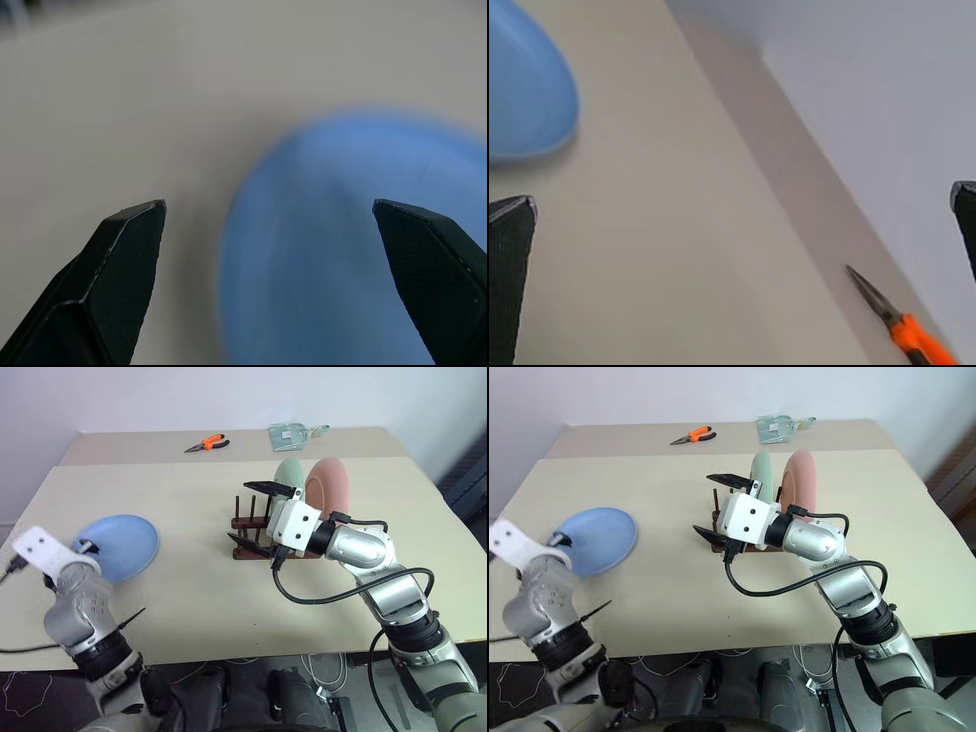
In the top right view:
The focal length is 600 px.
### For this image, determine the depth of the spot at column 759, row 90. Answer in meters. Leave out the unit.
0.811

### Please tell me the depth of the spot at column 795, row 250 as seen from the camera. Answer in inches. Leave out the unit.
21.6

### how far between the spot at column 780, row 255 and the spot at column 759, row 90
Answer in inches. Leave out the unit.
13.6

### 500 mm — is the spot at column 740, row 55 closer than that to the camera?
no

